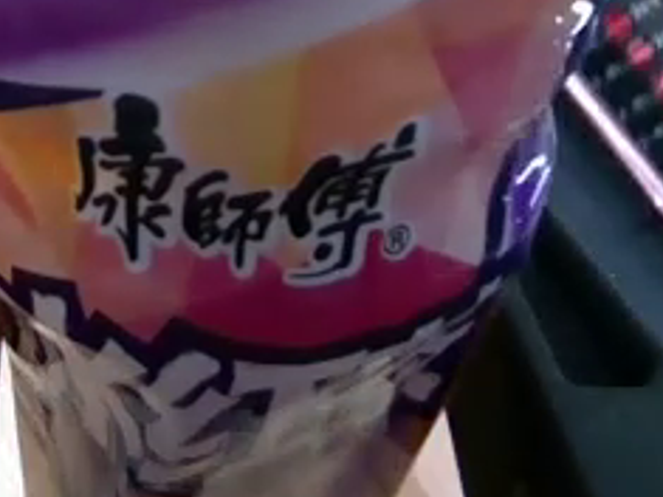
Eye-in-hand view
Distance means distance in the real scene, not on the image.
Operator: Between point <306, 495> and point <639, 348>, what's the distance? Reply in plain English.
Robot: Roughly 3.4 cm in a straight line.
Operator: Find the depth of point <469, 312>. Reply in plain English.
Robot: It's 8.8 cm away.
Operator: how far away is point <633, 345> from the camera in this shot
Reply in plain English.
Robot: It's 9.3 cm away.
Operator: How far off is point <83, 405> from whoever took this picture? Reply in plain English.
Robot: I'd estimate 8.4 cm.
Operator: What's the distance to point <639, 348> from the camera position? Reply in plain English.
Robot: It's about 9.3 cm away.
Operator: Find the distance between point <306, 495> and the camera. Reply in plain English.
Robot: Somewhere near 9.7 cm.
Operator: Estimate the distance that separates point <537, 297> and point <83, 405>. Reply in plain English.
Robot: About 4.6 cm, straight-line.
